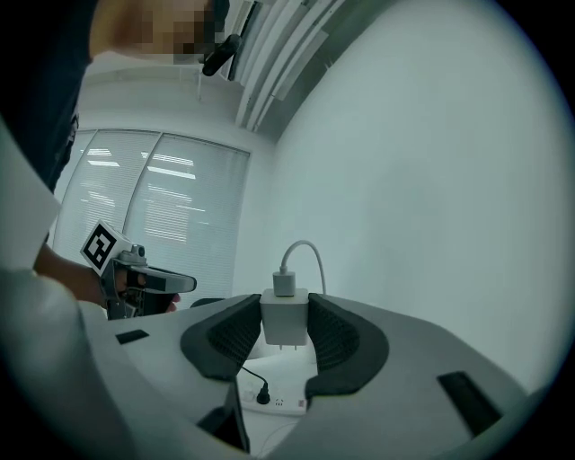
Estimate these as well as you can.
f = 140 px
what depth is the surface at (203,211) at
Answer: It's about 117.1 cm away.
Can you tell me which is farther away, the surface at (332,240) or the surface at (331,129)?
Answer: Looks like the surface at (331,129).
How do the surface at (351,243) and the surface at (272,225) compare, which is closer to the camera?
Answer: The surface at (351,243) is in front.
